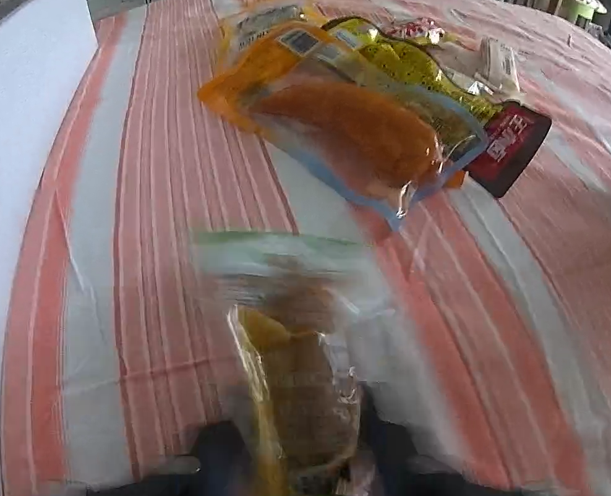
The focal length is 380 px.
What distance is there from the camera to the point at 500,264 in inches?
6.06

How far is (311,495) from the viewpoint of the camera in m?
0.088

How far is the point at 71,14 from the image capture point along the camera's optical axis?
0.242m

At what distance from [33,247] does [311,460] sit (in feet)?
0.549

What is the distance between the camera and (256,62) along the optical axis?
0.230m

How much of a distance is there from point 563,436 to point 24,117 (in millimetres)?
310

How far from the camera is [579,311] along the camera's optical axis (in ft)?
0.457

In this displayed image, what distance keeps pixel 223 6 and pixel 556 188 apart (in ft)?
1.256

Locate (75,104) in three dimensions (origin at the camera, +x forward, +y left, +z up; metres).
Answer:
(0.247, 0.179, 0.120)

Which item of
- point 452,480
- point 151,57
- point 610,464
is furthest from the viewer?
point 151,57

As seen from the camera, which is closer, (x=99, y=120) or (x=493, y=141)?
(x=493, y=141)

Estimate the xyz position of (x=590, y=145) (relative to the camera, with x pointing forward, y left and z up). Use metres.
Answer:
(0.225, -0.216, 0.086)

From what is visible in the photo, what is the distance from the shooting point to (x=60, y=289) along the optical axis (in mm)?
144

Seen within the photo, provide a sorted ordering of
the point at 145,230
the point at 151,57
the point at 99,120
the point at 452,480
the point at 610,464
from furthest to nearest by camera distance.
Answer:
the point at 151,57 → the point at 99,120 → the point at 145,230 → the point at 610,464 → the point at 452,480

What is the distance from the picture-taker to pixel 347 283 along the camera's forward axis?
14.6 centimetres

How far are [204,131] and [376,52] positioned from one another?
115mm

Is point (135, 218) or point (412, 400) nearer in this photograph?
point (412, 400)

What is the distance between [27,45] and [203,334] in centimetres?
21.8

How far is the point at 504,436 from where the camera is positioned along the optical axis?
0.108 m

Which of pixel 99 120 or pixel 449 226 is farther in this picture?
pixel 99 120

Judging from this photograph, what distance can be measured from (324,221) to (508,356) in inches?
3.74

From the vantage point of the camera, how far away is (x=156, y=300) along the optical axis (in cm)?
14.1

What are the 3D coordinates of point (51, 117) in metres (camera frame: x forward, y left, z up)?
(0.212, 0.175, 0.097)
